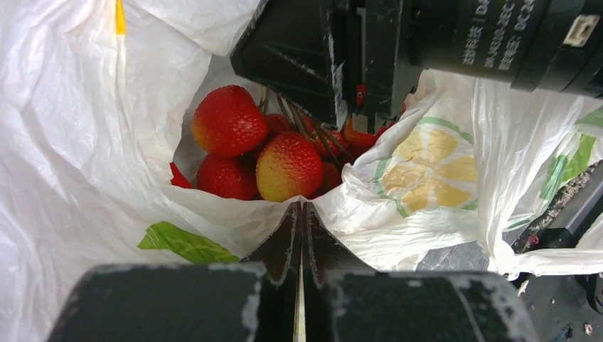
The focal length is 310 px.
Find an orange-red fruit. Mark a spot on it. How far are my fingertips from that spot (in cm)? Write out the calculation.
Where the fingertips would meet: at (302, 210), depth ≈ 14.9 cm
Orange-red fruit: at (229, 121), depth ≈ 15.6 cm
Ahead = object depth - fingertip depth = 15.6 - 14.9 = 0.7 cm
Right of the fingertips ≈ -3.7 cm
Down from the fingertips ≈ -4.4 cm
Total distance = √(ahead² + right² + down²) = √(0.7² + (-3.7)² + (-4.4)²) = 5.8 cm
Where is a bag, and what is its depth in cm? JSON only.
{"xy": [105, 69], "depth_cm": 13.9}
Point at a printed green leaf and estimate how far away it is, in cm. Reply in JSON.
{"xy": [166, 236], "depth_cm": 14.7}
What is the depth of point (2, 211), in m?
0.145
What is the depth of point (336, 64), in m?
0.113
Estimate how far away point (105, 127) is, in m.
0.141
